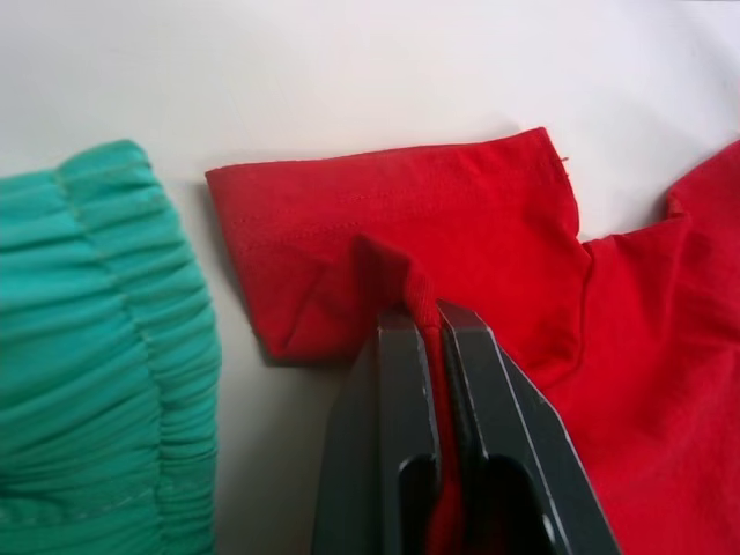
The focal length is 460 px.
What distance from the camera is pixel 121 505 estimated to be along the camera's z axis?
0.07m

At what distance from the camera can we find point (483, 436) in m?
0.06

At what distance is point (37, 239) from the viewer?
61mm

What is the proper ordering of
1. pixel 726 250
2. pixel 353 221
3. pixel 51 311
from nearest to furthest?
pixel 51 311 → pixel 353 221 → pixel 726 250

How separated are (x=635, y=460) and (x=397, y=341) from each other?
7.9 centimetres

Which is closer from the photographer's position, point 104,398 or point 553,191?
point 104,398

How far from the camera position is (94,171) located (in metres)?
0.07

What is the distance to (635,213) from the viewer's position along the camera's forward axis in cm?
16.8

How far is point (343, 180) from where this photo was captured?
10.6 cm

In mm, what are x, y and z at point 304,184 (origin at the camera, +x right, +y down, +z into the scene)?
(-14, -20, 101)

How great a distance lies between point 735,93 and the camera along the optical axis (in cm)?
24.9

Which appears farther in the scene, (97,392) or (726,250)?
(726,250)

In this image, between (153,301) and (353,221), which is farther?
(353,221)

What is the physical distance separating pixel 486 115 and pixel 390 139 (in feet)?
0.12

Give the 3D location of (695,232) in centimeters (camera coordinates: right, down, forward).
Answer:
(12.0, -1.6, 16.4)

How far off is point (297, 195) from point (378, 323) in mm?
38

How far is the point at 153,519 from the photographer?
0.229 feet

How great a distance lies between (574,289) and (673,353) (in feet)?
0.13

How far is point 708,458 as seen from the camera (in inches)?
4.82

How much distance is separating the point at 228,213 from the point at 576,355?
93 mm

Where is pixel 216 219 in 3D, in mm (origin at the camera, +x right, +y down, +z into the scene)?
(-32, -12, 94)

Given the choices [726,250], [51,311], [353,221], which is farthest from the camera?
[726,250]

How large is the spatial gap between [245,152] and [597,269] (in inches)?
4.06
